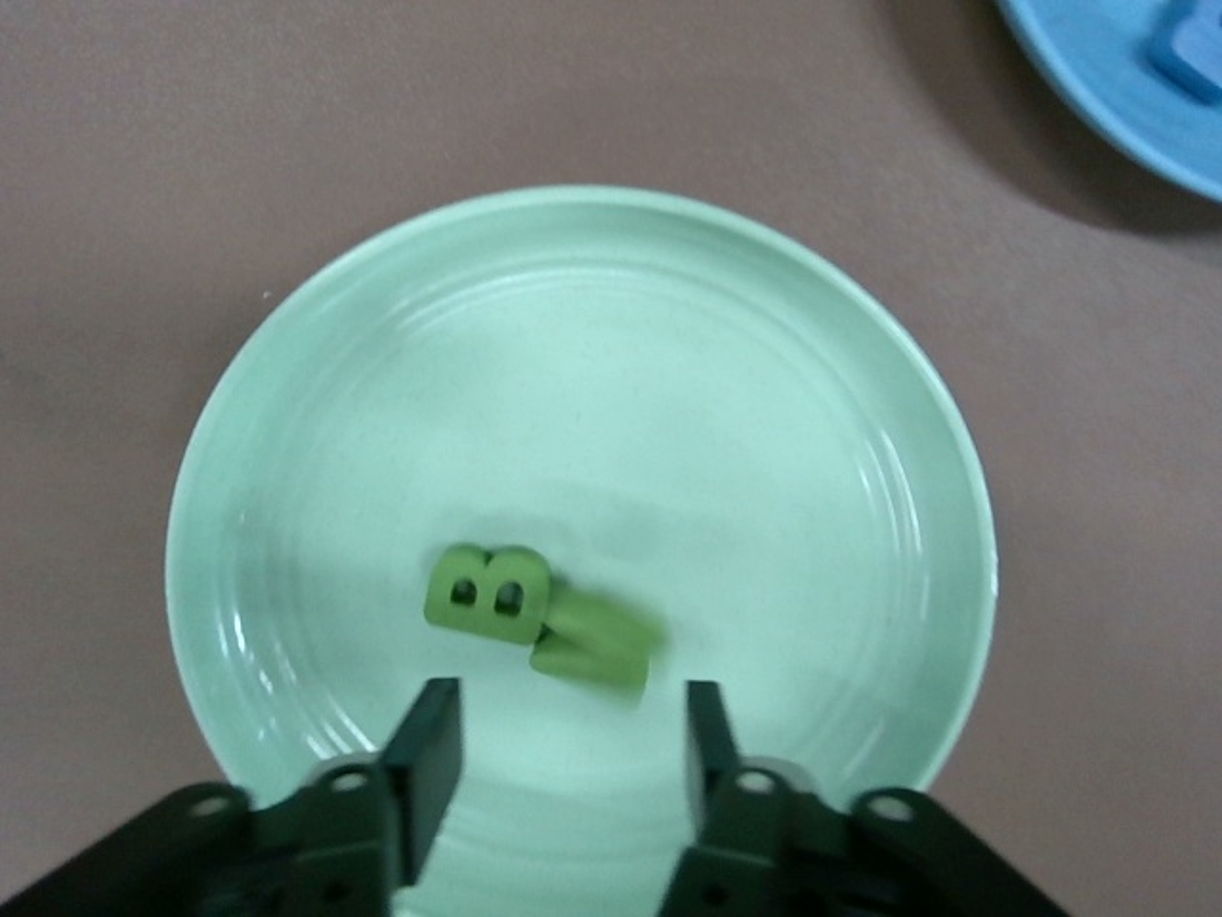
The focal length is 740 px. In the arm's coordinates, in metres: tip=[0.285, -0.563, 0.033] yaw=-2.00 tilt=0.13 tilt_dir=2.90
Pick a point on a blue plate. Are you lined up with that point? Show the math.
Blue plate: pixel (1127, 96)
Where the gripper would land: (575, 677)
Gap right in the image ≈ 0.129 m
Gap up in the image ≈ 0.141 m
Image right, in the arm's axes = (cos(yaw), sin(yaw)) = (cos(-2.00), sin(-2.00)) = (-0.416, -0.909)
Image up, in the arm's axes = (-sin(yaw), cos(yaw)) = (0.909, -0.416)
Move = gap right × image right + gap up × image up = 0.129 × (-0.416, -0.909) + 0.141 × (0.909, -0.416) = (0.075, -0.176) m
Goal = tip + move = (0.285, -0.563) + (0.075, -0.176) = (0.360, -0.739) m
Distance to move = √(0.075² + (-0.176)²) = 0.191 m
Lined up (within 0.02 m)? 0.191 ≥ 0.02, so no
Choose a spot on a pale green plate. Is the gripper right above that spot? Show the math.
Pale green plate: pixel (669, 383)
Where the gripper would land: (575, 677)
Gap right in the image ≈ 0.025 m
Gap up in the image ≈ 0.077 m
Image right, in the arm's axes = (cos(yaw), sin(yaw)) = (cos(-2.00), sin(-2.00)) = (-0.416, -0.909)
Image up, in the arm's axes = (-sin(yaw), cos(yaw)) = (0.909, -0.416)
Move = gap right × image right + gap up × image up = 0.025 × (-0.416, -0.909) + 0.077 × (0.909, -0.416) = (0.060, -0.055) m
Goal = tip + move = (0.285, -0.563) + (0.060, -0.055) = (0.345, -0.618) m
Distance to move = √(0.060² + (-0.055)²) = 0.081 m
Lined up (within 0.02 m)? 0.081 ≥ 0.02, so no
